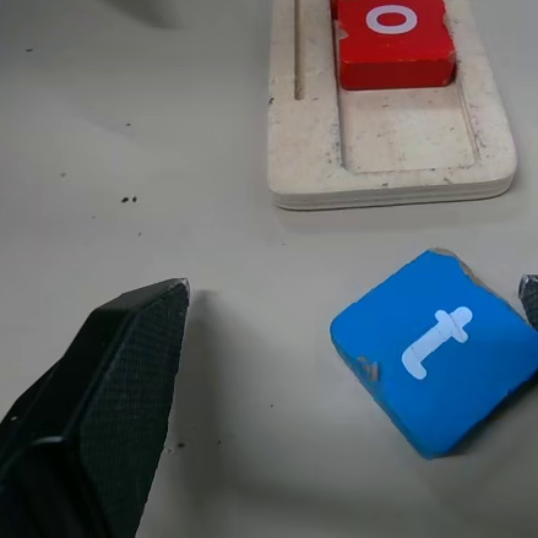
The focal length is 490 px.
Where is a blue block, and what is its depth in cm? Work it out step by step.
Pixel: (439, 348)
Endpoints: (381, 283), (493, 408)
Span in the image = sqrt((493 - 381)**2 + (408 - 283)**2) = 168 px
Physical span ~ 3.1 cm
Distance from the camera = focal length * physical span / span in the image = 490 * 3.1 / 168 = 9.0 cm
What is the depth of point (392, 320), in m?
0.093
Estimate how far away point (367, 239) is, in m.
0.116
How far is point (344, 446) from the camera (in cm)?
9.3
